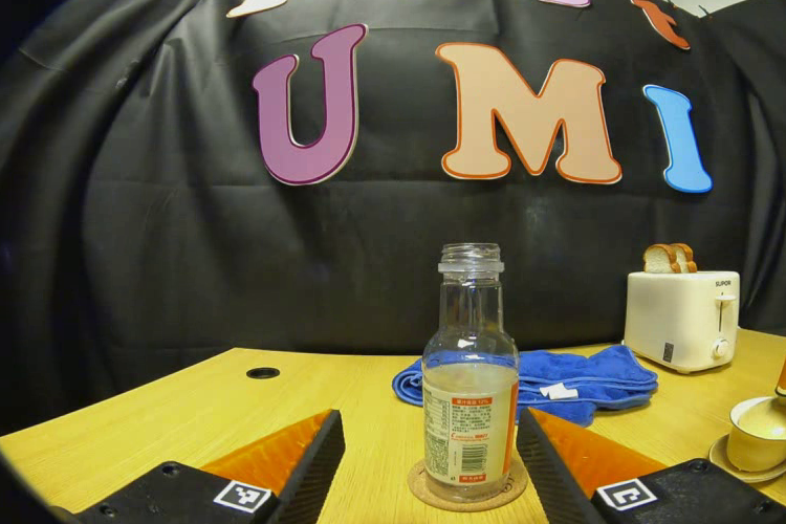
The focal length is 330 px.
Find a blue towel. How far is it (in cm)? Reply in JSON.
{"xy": [614, 383], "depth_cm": 33.7}
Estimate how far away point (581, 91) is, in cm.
49.1
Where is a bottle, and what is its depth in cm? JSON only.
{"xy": [470, 359], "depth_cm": 18.1}
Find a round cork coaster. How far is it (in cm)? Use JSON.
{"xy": [517, 477], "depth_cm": 20.5}
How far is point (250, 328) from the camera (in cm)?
55.6
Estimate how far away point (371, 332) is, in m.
0.56
